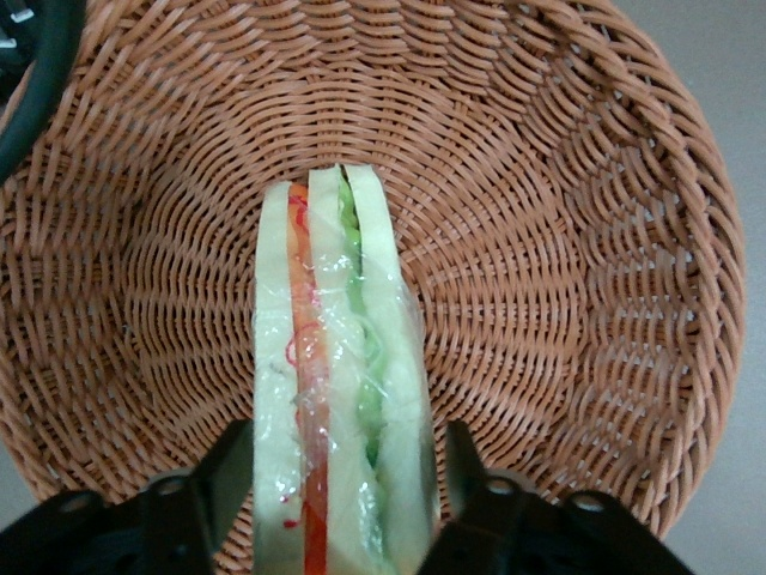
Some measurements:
What distance is the sandwich @ (336, 395) from the camera at?
around 12.8cm
In the wrist cam view, is the sandwich @ (336, 395) up or down from where the gripper points, and by how much?
up 3.0cm
